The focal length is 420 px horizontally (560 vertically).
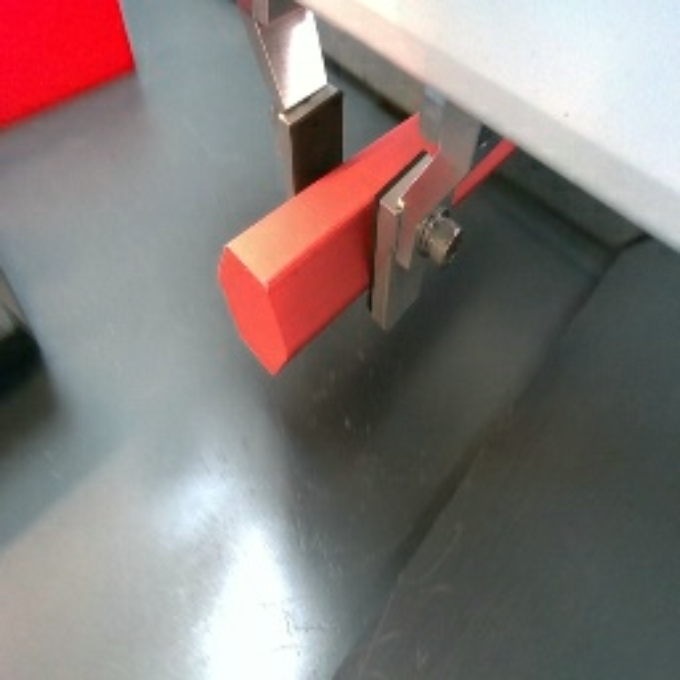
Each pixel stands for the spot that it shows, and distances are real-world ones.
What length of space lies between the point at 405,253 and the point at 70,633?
126mm

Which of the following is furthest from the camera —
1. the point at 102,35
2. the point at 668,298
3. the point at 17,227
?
the point at 102,35

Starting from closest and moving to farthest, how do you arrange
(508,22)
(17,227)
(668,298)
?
(508,22) < (668,298) < (17,227)

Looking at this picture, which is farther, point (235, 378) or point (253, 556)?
point (235, 378)

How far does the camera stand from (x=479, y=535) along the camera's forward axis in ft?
0.37

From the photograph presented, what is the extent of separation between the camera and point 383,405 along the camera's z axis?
156 mm

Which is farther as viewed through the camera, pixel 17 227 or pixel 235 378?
pixel 17 227

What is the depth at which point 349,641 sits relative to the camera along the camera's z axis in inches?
4.69

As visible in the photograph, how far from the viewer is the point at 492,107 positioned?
0.07 m

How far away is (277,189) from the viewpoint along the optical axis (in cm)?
21.1

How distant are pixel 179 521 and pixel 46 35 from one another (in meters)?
0.23

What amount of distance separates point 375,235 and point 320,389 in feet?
0.18

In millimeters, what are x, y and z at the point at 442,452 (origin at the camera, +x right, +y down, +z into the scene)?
(39, 30, 147)

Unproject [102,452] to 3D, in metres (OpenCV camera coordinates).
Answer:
(-0.081, 0.030, 0.145)

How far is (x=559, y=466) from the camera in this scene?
0.12 meters

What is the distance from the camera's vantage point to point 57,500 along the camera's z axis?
13.7 cm

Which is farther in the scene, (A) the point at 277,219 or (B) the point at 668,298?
(B) the point at 668,298

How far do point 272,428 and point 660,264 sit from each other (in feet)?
0.52

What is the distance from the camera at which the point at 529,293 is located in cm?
18.4

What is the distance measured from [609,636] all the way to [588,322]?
10.2 cm

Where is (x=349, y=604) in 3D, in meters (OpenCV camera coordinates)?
(0.005, 0.060, 0.124)

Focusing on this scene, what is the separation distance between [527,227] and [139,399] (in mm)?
186

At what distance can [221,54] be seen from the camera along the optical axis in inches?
11.24
